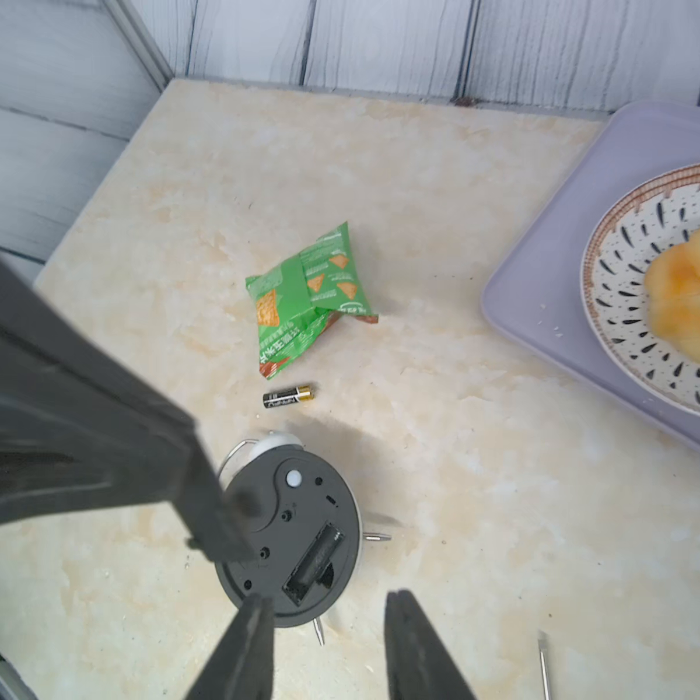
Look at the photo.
Distance the end effector must still advance to draw level with the green snack packet?
(A) 47.9 cm
(B) 141.4 cm
(C) 82.3 cm
(D) 27.8 cm
Answer:
D
I need to know whether the alarm is less than 30 cm from the hand's fingertips.
(A) No
(B) Yes
Answer:
B
How far forward of the tool tip is the battery, along the tool axis?
(A) 5.6 cm
(B) 15.7 cm
(C) 26.2 cm
(D) 9.4 cm
Answer:
C
